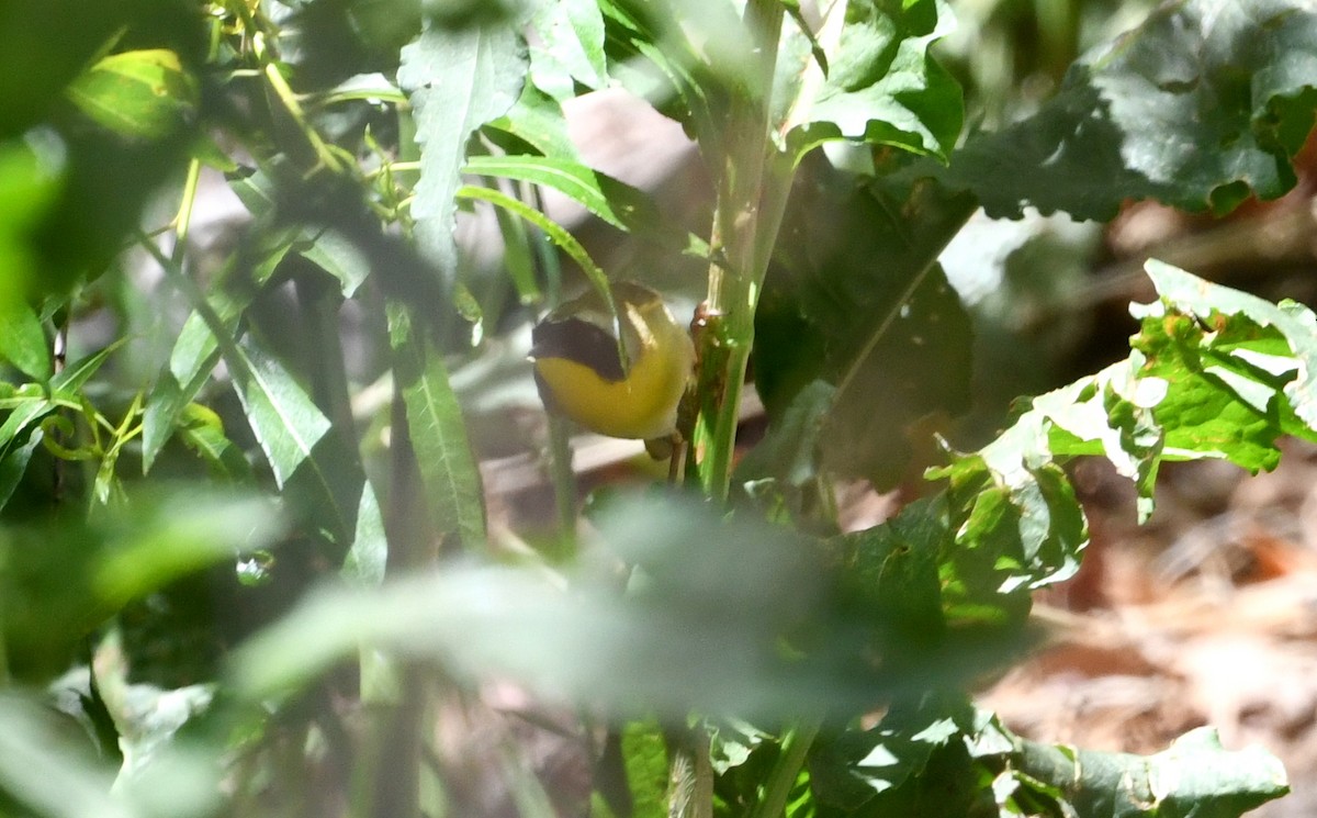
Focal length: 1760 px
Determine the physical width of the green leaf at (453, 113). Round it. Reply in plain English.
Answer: Somewhere near 4 centimeters.
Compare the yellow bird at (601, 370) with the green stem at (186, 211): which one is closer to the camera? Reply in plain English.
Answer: Pretty sure it's the green stem.
